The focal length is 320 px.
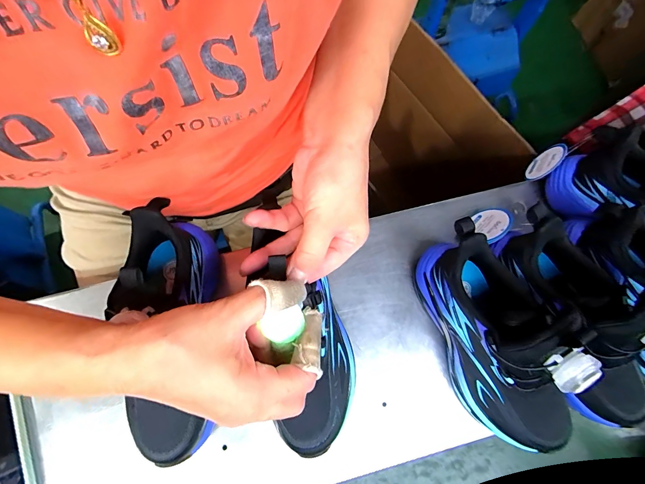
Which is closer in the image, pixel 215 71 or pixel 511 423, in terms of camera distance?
pixel 215 71

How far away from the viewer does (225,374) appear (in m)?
0.17

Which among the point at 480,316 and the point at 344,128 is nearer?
the point at 344,128

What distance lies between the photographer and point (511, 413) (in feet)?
0.89

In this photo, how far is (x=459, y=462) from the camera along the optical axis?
1.019 feet

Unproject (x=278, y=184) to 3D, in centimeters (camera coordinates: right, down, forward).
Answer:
(-5.1, -6.6, 36.0)

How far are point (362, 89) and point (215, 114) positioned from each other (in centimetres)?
10.0

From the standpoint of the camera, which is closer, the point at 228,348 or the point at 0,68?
the point at 0,68

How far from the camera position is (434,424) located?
12.22 inches

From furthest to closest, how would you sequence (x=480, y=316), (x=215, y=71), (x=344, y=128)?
(x=480, y=316) → (x=344, y=128) → (x=215, y=71)

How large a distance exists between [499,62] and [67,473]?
145.8 cm

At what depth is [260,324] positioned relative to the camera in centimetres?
22.4

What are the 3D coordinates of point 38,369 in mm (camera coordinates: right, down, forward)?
(-143, 64, 158)

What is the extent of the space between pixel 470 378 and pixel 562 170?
249 millimetres

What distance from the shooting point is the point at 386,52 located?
228 millimetres

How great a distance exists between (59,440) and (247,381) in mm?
260

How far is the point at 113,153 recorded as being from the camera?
170 mm

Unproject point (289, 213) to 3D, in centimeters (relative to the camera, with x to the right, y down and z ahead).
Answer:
(-2.6, -2.3, 25.1)

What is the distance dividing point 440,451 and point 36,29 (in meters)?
0.41

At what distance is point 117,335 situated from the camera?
17.0cm

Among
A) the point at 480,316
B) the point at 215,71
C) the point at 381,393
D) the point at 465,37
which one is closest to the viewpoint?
the point at 215,71

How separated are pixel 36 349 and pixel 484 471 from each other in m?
0.38

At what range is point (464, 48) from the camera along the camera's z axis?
1.12m
